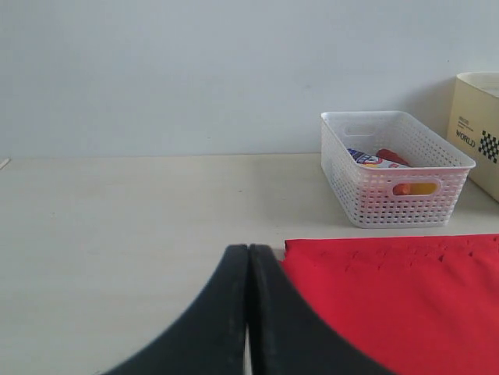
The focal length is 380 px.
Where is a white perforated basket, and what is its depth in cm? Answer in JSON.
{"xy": [362, 187], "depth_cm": 45.2}
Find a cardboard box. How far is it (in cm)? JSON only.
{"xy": [473, 123], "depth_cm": 57.5}
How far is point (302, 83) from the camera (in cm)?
62.5
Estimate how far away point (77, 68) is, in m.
0.594
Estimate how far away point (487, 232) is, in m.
0.477
